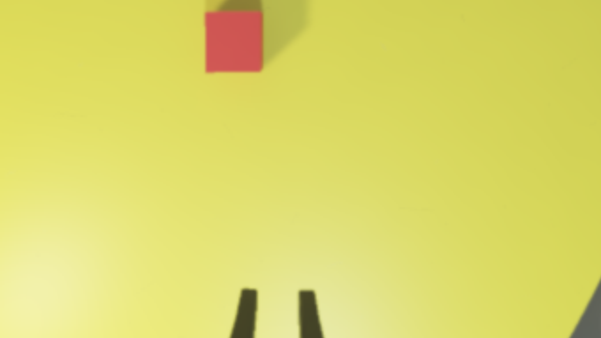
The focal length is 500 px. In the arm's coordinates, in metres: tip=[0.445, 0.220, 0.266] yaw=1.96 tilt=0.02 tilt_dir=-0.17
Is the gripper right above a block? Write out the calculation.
Block: at (234, 41)
Going straight down, the gripper lands at: (284, 135)
Gap right in the image ≈ -0.031 m
Gap up in the image ≈ 0.062 m
Image right, in the arm's axes = (cos(yaw), sin(yaw)) = (cos(1.96), sin(1.96)) = (-0.379, 0.925)
Image up, in the arm's axes = (-sin(yaw), cos(yaw)) = (-0.925, -0.379)
Move = gap right * image right + gap up * image up = -0.031 * (-0.379, 0.925) + 0.062 * (-0.925, -0.379) = (-0.046, -0.052) m
New position = tip + move = (0.445, 0.220) + (-0.046, -0.052) = (0.399, 0.168) m
Distance to move = sqrt((-0.046)^2 + (-0.052)^2) = 0.069 m
Lined up (within 0.02 m)? 0.069 >= 0.02, so no
